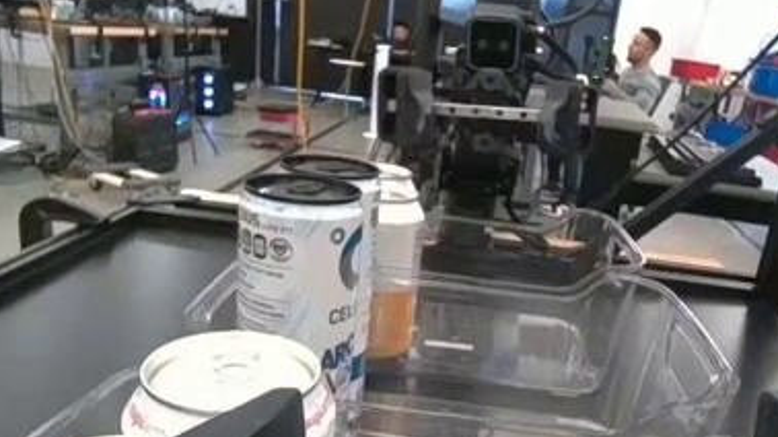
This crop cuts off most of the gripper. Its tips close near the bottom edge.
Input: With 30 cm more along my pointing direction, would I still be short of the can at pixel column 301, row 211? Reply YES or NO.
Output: NO
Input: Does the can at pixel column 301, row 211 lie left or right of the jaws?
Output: left
